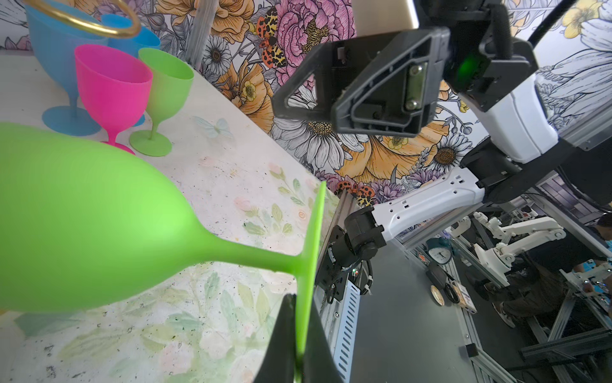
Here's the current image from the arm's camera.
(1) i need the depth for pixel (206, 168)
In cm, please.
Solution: around 49.4 centimeters
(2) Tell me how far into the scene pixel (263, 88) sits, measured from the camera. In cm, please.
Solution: around 77.2 centimeters
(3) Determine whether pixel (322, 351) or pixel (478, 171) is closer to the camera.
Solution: pixel (322, 351)
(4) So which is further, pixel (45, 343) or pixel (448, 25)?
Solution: pixel (45, 343)
